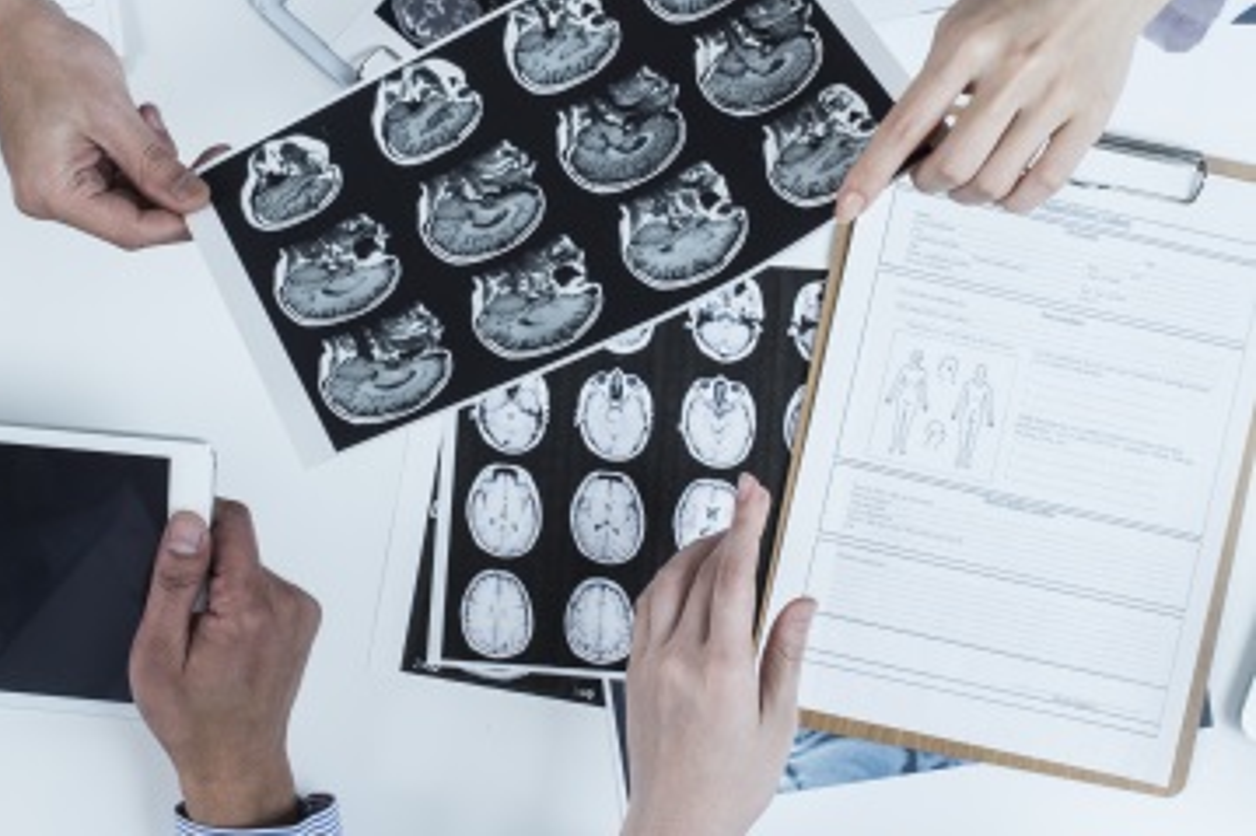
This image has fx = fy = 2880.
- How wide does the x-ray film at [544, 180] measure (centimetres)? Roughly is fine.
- The x-ray film at [544, 180]: about 30 centimetres.
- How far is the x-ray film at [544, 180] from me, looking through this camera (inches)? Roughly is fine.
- The depth is 49 inches.
